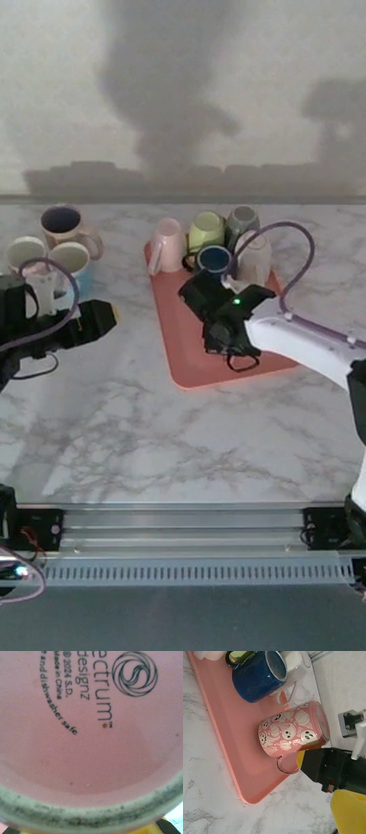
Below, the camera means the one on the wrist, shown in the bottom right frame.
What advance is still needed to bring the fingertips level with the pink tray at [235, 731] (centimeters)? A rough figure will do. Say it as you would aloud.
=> Twenty-two centimetres
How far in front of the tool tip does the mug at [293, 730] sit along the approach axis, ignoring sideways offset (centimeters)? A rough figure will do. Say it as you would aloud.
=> Nineteen centimetres
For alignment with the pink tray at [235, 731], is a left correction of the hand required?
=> Yep
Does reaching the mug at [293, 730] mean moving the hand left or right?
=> Right
